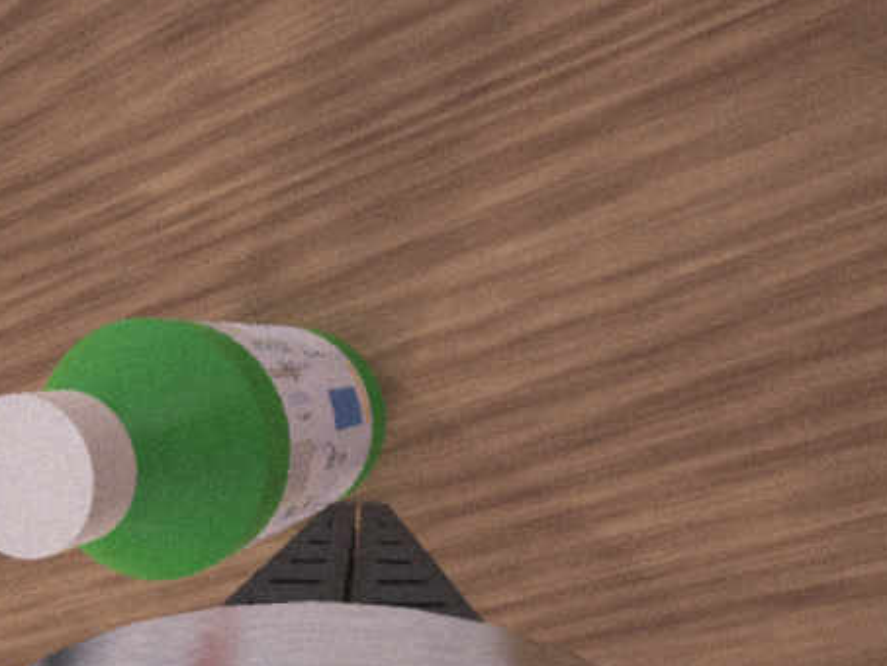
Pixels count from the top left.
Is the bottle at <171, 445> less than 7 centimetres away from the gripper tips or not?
yes

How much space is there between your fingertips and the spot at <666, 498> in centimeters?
14

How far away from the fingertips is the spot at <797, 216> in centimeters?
16

